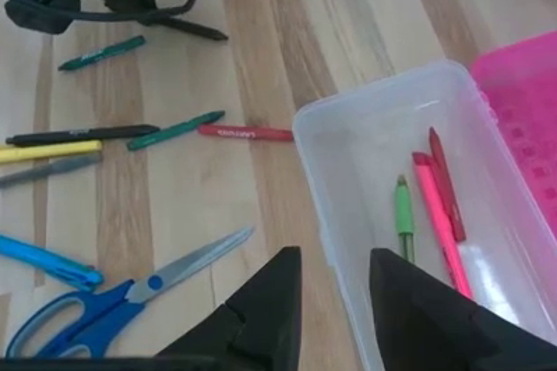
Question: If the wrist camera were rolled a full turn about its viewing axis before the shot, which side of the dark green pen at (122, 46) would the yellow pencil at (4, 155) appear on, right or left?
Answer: left

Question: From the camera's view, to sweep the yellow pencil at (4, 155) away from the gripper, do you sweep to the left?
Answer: yes

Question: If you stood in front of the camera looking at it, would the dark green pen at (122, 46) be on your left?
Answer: no

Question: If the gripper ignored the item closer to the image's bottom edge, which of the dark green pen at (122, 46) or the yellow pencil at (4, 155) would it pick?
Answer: the dark green pen

